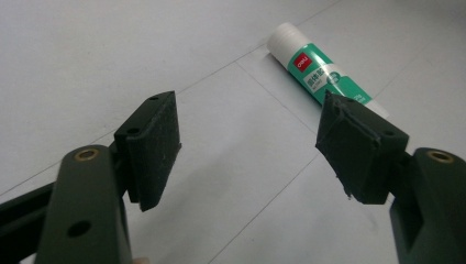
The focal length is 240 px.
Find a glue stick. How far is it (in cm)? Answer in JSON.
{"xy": [320, 68], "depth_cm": 15.6}
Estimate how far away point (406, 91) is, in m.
0.19
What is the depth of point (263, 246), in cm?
12.1
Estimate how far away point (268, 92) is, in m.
0.17
